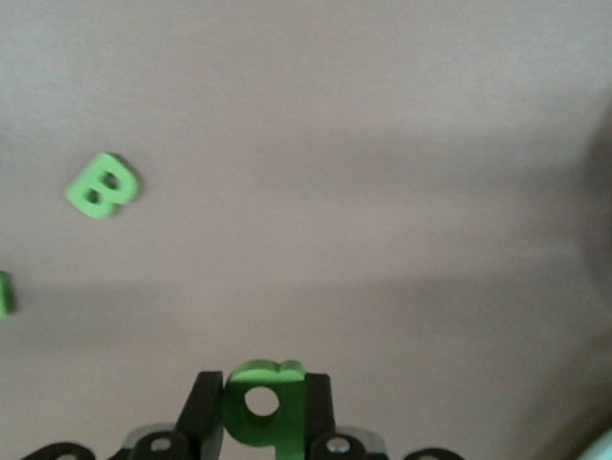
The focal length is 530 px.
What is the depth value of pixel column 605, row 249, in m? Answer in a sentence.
In this image, the depth of pixel column 605, row 249 is roughly 0.30 m.
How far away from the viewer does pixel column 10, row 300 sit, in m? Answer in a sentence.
Pixel column 10, row 300 is at a depth of 0.28 m.
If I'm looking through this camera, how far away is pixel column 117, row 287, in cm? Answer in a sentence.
Pixel column 117, row 287 appears at a camera distance of 28 cm.
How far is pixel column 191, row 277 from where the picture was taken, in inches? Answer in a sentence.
The range from the camera to pixel column 191, row 277 is 11 in.
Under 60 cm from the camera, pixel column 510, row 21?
yes
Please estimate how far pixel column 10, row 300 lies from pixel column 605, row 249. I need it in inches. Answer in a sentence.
Pixel column 10, row 300 and pixel column 605, row 249 are 13 in apart.
